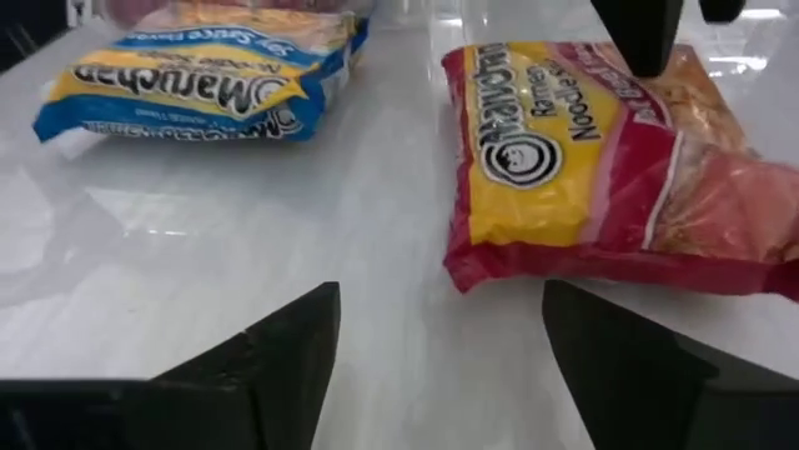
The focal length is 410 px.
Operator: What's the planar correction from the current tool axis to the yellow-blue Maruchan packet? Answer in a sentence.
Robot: The sideways and vertical offset from the gripper's axis to the yellow-blue Maruchan packet is 87 mm to the left and 57 mm up.
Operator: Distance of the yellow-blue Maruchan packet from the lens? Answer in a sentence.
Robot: Relative to the camera, the yellow-blue Maruchan packet sits at a depth of 170 mm.
